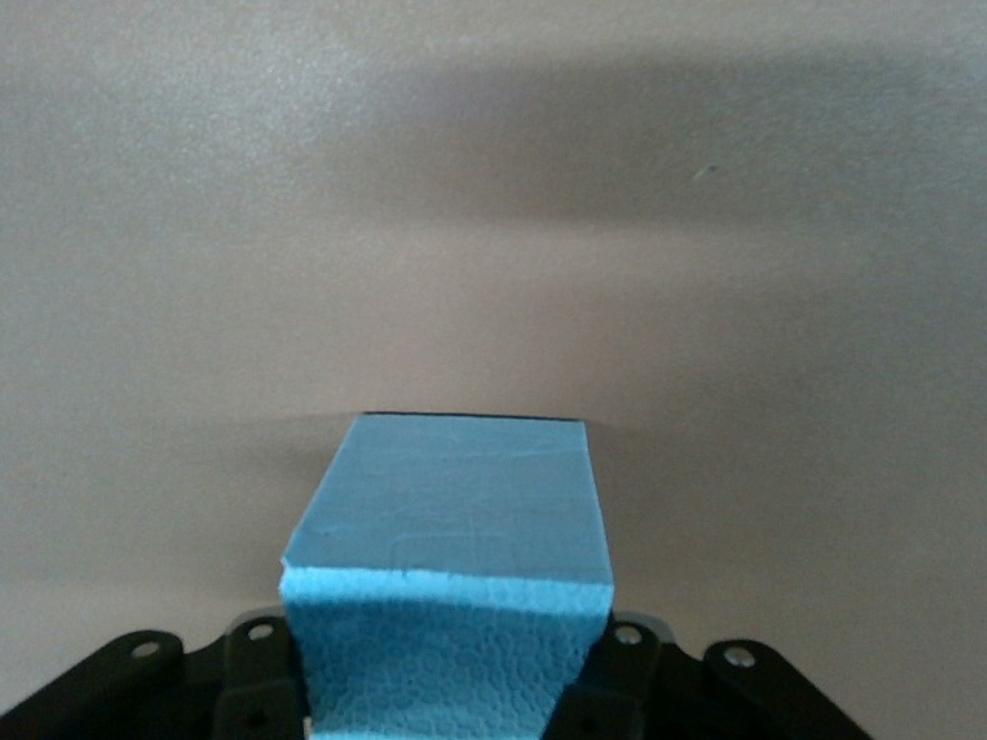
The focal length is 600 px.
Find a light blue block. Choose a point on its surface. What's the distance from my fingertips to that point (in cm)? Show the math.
Where the fingertips would meet: at (460, 602), depth ≈ 16.4 cm
Light blue block: at (448, 585), depth ≈ 10.7 cm
Ahead = object depth - fingertip depth = 10.7 - 16.4 = -5.7 cm
Right of the fingertips ≈ 0.1 cm
Down from the fingertips ≈ -2.5 cm
Total distance = √(ahead² + right² + down²) = √((-5.7)² + 0.1² + (-2.5)²) = 6.2 cm
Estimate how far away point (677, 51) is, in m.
0.123
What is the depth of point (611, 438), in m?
0.157
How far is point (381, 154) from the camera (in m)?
0.132
